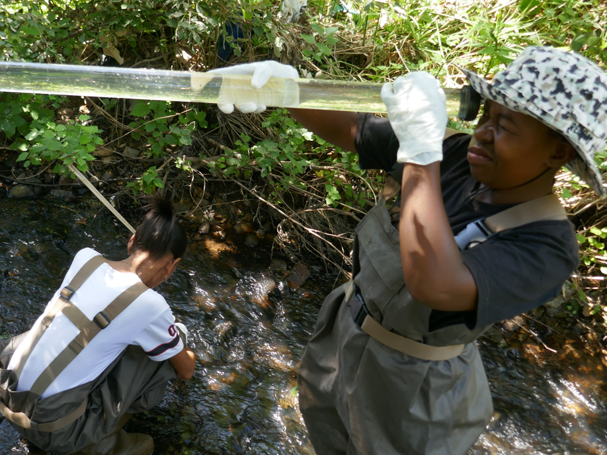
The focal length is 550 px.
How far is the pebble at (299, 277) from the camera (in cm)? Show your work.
Edge pixels: (306, 265), (289, 287)
Real span ≈ 17.6 cm
Apparent span = √((306 − 289)² + (287 − 265)²) = 28 px
Distance from the camera = focal length × real span / apparent span = 550 × 17.6 / 28 = 345.7 cm
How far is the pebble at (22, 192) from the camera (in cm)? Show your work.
Edge pixels: (9, 191), (39, 191)
Real span ≈ 20.9 cm
Apparent span = 39 − 9 = 30 px
Distance from the camera = focal length × real span / apparent span = 550 × 20.9 / 30 = 383.2 cm
